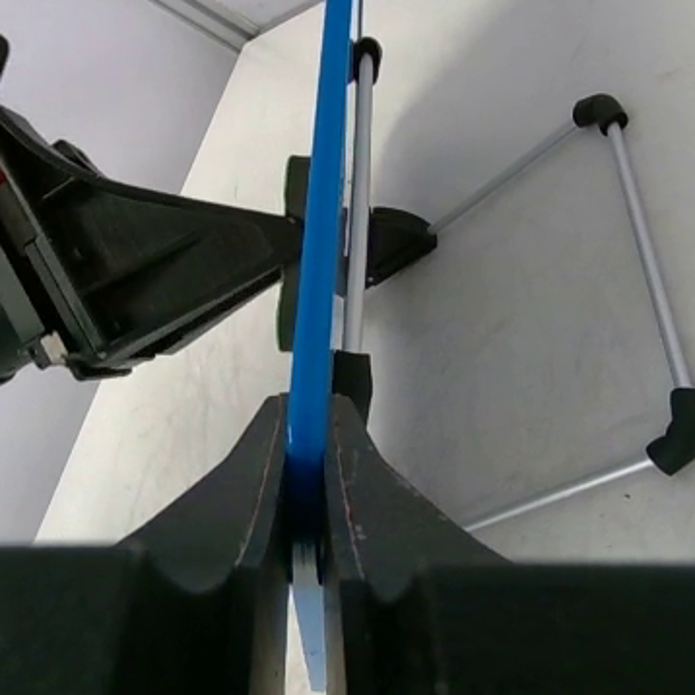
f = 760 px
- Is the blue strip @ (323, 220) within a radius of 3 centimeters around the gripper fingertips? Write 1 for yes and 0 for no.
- 0
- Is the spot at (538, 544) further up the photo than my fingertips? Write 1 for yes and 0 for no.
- 0
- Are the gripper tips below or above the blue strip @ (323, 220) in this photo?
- below
